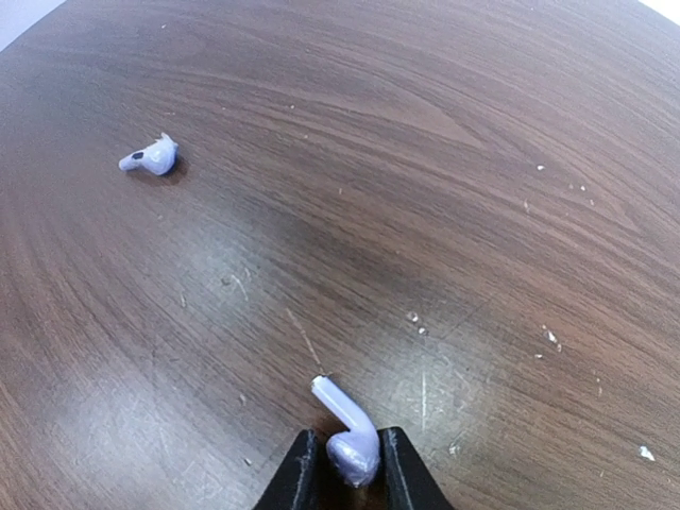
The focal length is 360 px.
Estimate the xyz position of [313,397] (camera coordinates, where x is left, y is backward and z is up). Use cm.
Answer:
(0.9, -10.2, -4.3)

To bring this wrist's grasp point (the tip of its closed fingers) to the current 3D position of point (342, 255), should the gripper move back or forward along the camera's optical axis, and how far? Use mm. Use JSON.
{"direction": "forward", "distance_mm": 31}

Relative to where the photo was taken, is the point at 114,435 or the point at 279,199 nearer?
the point at 114,435

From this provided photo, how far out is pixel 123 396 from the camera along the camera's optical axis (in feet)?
0.332

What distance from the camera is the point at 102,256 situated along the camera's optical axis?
0.127 m

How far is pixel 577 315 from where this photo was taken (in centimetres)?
10.8

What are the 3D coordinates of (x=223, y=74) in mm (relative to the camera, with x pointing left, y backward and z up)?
(68, -178, 100)

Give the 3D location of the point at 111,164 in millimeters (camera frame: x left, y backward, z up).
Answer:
(118, -152, 45)

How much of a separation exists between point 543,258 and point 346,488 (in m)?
0.102

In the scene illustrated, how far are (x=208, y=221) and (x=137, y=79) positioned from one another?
140mm

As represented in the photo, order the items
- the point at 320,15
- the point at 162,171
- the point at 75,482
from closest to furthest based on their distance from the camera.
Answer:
the point at 75,482, the point at 162,171, the point at 320,15

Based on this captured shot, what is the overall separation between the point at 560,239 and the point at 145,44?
292 mm

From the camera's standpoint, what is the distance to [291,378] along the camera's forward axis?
0.104 metres

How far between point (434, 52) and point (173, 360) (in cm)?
19.9

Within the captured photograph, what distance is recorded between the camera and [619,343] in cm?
10.2

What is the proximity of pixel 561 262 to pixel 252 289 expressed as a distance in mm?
112

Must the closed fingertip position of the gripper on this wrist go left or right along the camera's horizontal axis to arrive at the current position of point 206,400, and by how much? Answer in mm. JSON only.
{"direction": "left", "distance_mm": 45}

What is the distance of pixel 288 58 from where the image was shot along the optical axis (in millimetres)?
181

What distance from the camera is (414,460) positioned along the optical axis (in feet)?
0.237

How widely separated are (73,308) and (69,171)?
0.280 feet

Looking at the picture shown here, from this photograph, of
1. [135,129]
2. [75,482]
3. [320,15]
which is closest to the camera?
[75,482]

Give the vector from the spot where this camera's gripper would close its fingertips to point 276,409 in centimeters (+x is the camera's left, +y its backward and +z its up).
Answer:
(2.2, -0.8, 0.7)

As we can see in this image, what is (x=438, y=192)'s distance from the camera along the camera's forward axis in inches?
5.27

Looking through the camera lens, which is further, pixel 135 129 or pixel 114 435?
pixel 135 129

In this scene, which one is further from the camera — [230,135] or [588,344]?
[230,135]

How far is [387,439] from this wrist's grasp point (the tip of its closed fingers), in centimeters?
1.3

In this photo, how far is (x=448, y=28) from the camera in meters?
0.195
